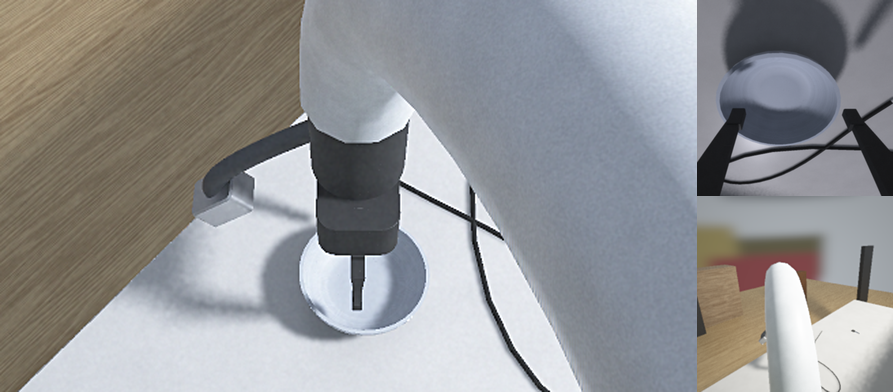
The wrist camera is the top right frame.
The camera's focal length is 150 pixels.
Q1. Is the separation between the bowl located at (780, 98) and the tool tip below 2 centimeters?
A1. no

